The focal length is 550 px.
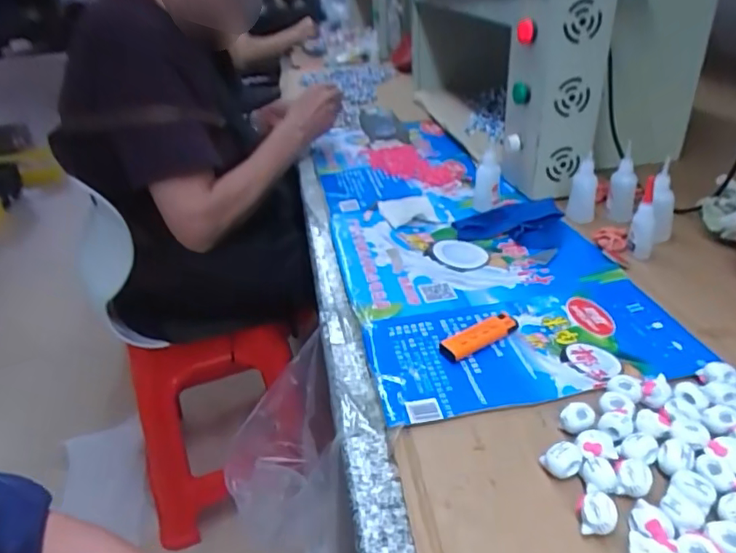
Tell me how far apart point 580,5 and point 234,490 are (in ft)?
2.249

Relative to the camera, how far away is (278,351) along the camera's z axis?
100.6 centimetres

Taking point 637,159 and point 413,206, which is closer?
point 413,206

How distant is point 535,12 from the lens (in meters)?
0.698

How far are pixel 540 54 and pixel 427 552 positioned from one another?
585 mm

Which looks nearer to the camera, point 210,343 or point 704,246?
point 704,246

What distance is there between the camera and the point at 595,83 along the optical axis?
703 millimetres

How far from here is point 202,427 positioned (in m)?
1.512

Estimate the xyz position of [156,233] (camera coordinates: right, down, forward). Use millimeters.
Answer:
(-316, -65, 827)

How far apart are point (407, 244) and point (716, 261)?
0.344 m

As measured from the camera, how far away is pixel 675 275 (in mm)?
602

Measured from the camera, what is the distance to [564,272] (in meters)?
0.604

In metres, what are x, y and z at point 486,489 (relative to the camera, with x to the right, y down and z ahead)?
(0.083, 0.149, 0.389)

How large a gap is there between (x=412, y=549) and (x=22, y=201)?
2650mm

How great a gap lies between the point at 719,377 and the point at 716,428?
0.194 ft

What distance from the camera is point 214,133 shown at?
2.615 ft

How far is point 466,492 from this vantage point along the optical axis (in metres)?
0.386

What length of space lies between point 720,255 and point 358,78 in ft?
3.191

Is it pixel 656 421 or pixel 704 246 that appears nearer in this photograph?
pixel 656 421

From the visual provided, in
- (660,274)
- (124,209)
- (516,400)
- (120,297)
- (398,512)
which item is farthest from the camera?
(120,297)

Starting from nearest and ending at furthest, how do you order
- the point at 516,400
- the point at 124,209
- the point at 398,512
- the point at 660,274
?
the point at 398,512 → the point at 516,400 → the point at 660,274 → the point at 124,209

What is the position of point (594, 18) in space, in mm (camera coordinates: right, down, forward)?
(271, -309, 663)

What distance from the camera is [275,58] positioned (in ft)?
5.691
